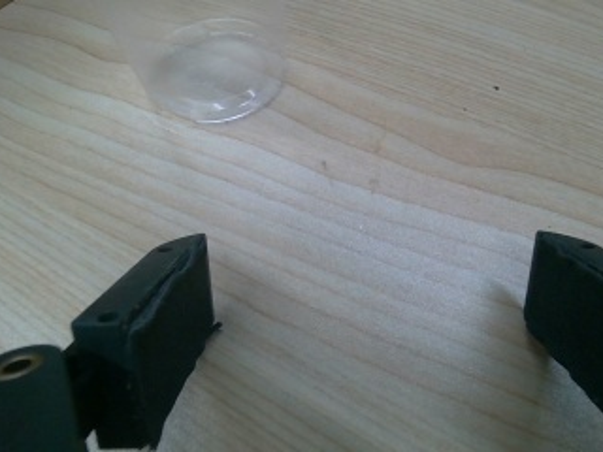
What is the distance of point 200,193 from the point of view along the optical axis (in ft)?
0.40

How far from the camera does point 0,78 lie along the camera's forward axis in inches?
6.01

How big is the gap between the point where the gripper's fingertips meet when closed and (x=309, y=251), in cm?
1.5

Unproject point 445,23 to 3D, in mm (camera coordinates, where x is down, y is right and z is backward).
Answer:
(-79, 56, -155)

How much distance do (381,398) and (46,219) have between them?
104 mm

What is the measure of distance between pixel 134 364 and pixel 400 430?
0.196 feet

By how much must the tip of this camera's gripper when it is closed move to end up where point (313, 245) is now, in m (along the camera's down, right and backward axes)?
(-0.001, -0.014, -0.001)

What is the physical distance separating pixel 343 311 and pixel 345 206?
3.1 cm

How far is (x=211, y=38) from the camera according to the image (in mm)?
129

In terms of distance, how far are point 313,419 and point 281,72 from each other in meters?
0.11

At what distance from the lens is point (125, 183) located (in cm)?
12.7

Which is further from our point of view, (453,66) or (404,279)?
(453,66)

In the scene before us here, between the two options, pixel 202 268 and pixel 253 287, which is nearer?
pixel 202 268

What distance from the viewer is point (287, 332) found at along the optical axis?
0.332ft

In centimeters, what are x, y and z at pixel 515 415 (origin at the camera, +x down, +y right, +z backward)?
(4.3, 4.8, -8.8)

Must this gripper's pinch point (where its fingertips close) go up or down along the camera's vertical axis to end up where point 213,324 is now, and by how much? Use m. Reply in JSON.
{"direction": "down", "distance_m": 0.018}

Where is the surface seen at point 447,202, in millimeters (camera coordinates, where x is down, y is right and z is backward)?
(-7, 42, -116)

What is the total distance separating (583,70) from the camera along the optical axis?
0.14 m

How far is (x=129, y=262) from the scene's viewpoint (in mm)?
114

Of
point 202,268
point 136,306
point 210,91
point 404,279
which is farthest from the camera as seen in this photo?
point 210,91

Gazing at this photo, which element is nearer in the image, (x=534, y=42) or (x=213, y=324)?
(x=213, y=324)

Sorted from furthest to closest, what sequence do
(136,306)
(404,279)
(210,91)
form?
(210,91) > (404,279) > (136,306)

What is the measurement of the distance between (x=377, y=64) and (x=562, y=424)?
0.400ft

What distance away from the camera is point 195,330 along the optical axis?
0.08 meters

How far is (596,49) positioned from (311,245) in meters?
0.13

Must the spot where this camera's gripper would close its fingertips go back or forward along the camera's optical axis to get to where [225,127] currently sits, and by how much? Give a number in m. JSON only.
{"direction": "forward", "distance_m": 0.024}

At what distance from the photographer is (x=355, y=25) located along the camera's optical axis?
0.515 ft
